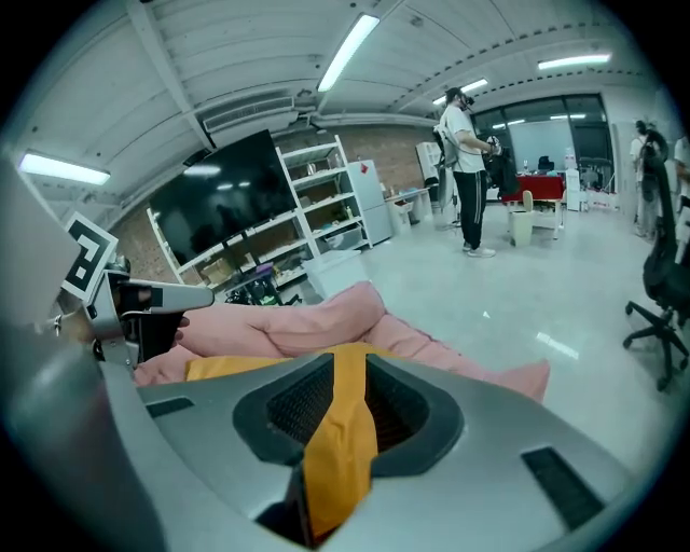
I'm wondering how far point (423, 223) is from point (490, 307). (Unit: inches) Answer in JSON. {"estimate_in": 109.1}
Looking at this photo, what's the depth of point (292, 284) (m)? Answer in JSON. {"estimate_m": 2.505}
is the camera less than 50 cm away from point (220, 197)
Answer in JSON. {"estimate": false}
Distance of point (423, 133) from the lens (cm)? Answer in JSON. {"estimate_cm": 340.9}
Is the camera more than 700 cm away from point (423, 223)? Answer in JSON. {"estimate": false}
